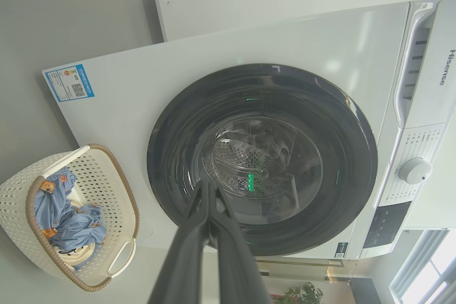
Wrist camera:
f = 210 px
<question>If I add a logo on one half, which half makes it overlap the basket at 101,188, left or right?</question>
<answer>Left</answer>
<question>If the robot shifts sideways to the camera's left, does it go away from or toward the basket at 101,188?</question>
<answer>Toward</answer>
